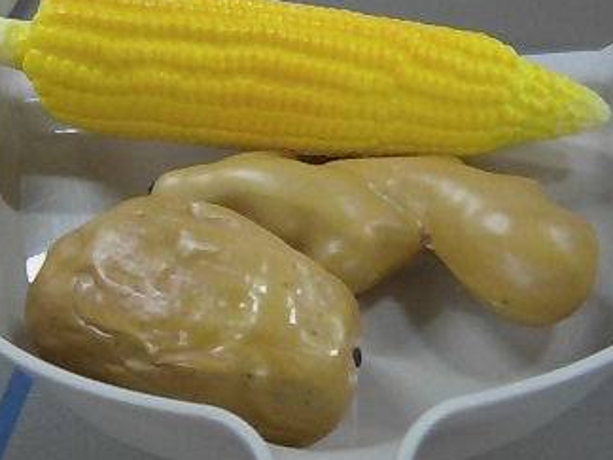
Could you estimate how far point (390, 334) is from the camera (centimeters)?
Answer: 25.1 cm.
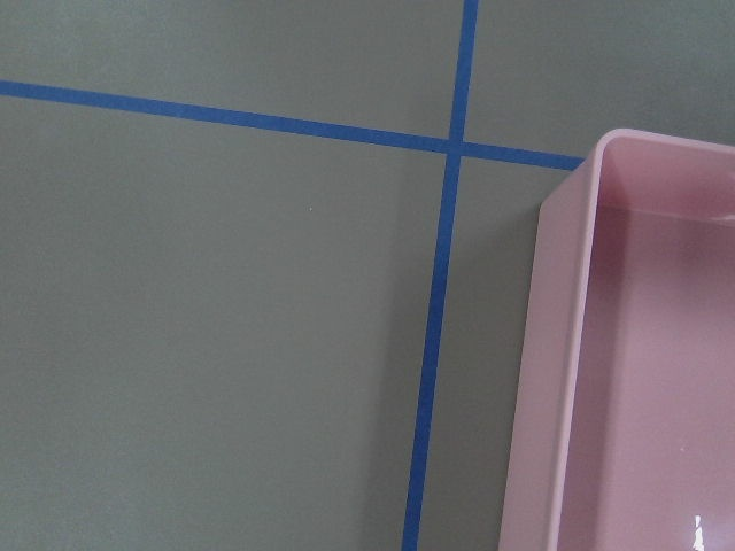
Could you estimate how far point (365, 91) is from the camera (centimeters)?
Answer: 36.7 cm.
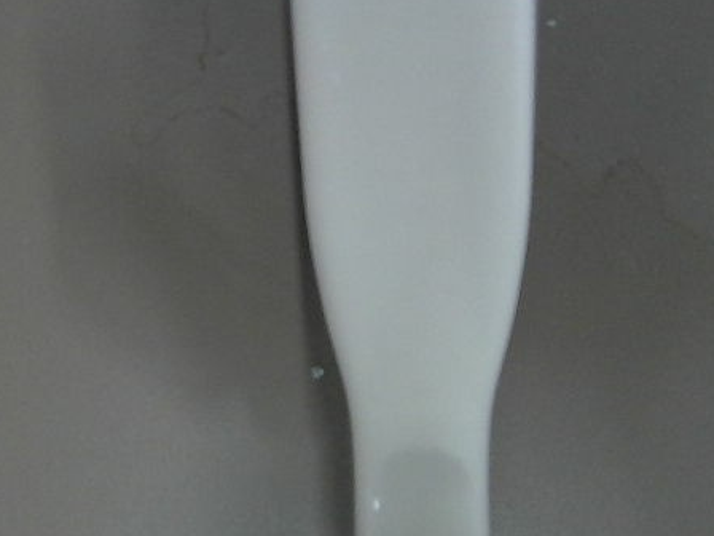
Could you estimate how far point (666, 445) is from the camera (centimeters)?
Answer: 19.1 cm.
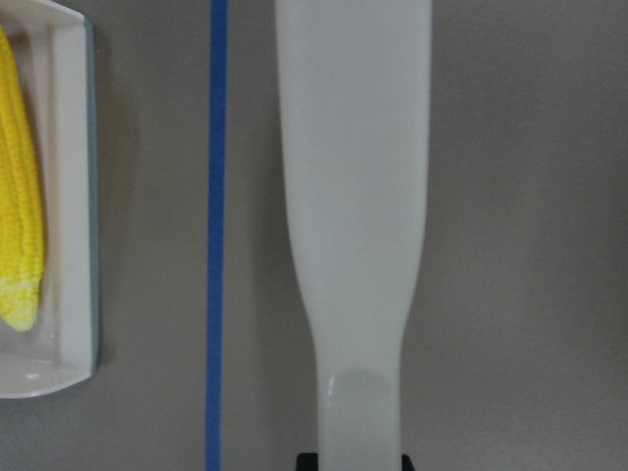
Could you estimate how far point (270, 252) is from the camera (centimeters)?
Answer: 27.3 cm.
